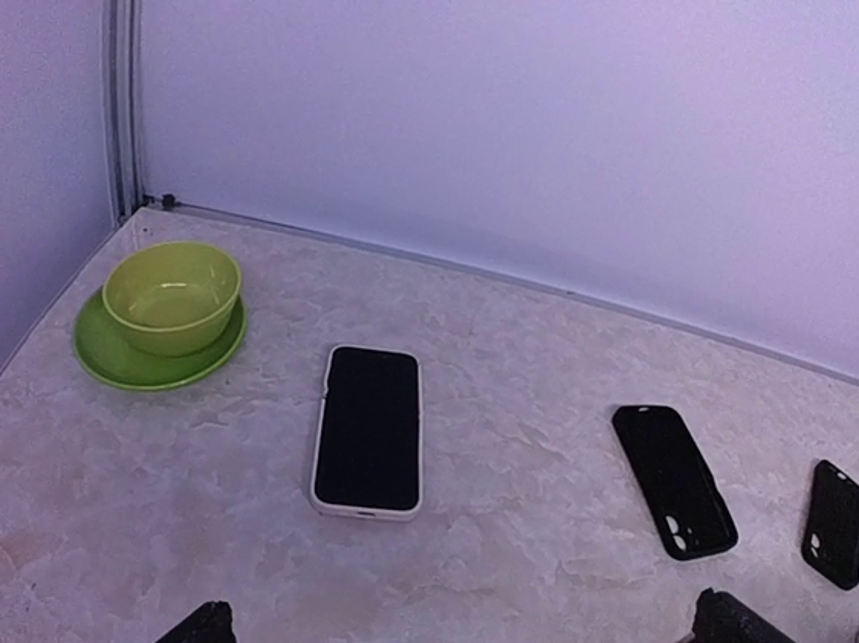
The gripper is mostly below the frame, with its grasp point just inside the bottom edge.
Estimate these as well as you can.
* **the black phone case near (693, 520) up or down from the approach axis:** down
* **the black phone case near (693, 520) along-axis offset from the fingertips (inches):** 9.7
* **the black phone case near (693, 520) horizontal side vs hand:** right
